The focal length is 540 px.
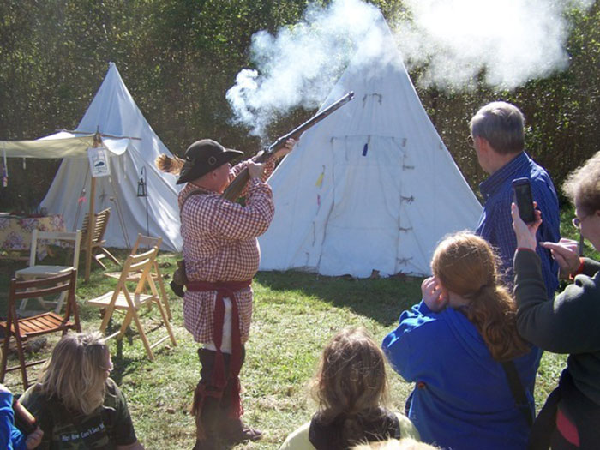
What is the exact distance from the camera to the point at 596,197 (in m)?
1.59

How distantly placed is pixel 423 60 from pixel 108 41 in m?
10.8

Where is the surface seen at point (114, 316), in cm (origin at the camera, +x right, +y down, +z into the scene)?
(-208, 103, 604)

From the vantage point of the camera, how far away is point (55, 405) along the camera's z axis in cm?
226

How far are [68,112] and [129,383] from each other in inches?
558

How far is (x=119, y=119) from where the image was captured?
10453 mm

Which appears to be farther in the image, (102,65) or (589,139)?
(102,65)

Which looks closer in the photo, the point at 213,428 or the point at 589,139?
the point at 213,428

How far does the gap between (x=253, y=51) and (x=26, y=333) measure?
1170 cm

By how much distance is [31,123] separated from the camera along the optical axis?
16391mm

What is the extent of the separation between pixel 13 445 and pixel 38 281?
2.30 m

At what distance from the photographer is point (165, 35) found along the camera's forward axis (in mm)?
16656

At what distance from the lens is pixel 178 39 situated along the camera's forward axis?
16.7 meters

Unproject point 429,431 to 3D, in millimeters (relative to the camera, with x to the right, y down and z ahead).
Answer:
(482, 767, 1997)

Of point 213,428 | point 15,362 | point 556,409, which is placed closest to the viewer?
point 556,409

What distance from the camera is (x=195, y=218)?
2.95 m

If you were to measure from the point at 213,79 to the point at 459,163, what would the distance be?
7.76 meters

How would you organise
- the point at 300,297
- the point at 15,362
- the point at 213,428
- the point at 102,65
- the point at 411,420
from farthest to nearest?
1. the point at 102,65
2. the point at 300,297
3. the point at 15,362
4. the point at 213,428
5. the point at 411,420

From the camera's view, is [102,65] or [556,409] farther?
[102,65]

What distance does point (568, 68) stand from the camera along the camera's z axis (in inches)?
493

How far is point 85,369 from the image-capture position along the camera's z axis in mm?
2225

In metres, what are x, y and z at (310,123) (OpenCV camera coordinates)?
(0.08, -0.80, 4.22)

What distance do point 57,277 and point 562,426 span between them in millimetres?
3883
